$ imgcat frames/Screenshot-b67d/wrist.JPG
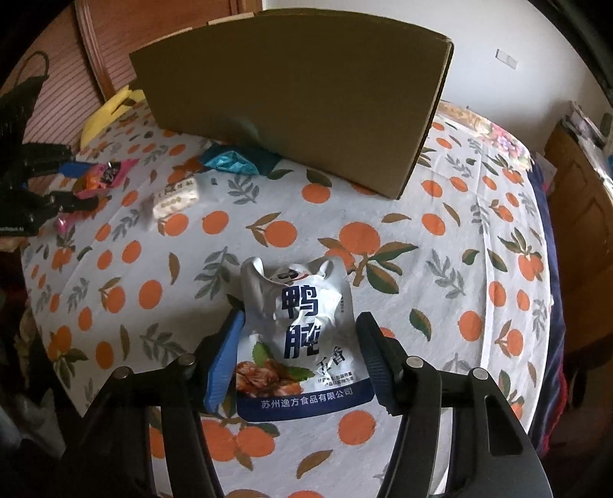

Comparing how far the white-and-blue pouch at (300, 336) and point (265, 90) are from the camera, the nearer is the white-and-blue pouch at (300, 336).
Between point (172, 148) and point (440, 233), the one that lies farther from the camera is point (172, 148).
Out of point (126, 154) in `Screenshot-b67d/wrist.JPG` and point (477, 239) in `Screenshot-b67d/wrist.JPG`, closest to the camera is point (477, 239) in `Screenshot-b67d/wrist.JPG`.
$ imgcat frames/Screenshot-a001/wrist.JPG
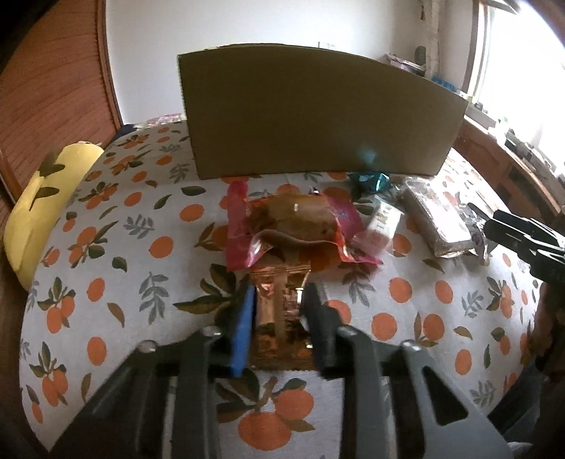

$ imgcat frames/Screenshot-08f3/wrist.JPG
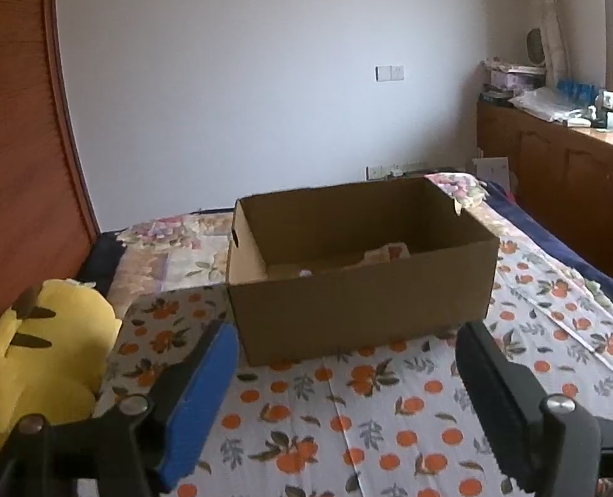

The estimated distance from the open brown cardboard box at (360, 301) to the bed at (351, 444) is 150 mm.
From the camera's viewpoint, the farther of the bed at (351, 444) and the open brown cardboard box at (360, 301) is the open brown cardboard box.
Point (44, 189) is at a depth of 899 mm.
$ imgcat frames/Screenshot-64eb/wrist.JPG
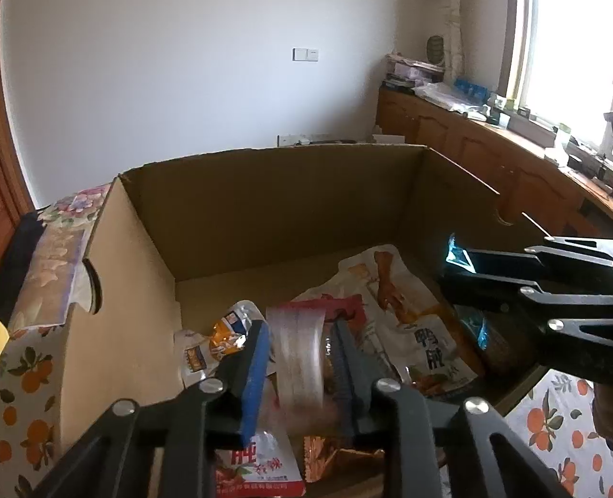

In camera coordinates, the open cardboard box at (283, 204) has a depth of 266 mm.
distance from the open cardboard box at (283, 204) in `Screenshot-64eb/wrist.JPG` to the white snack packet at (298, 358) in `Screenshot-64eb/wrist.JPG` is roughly 180 mm
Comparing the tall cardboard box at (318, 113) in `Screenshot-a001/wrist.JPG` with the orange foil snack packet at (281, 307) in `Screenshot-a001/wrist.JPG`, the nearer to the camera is the orange foil snack packet.
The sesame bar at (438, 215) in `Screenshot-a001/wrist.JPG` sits 156 mm from the camera.
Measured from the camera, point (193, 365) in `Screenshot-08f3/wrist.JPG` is 100 mm away.
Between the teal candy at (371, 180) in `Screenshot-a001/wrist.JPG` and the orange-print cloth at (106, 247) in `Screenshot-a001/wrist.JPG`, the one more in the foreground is the orange-print cloth.
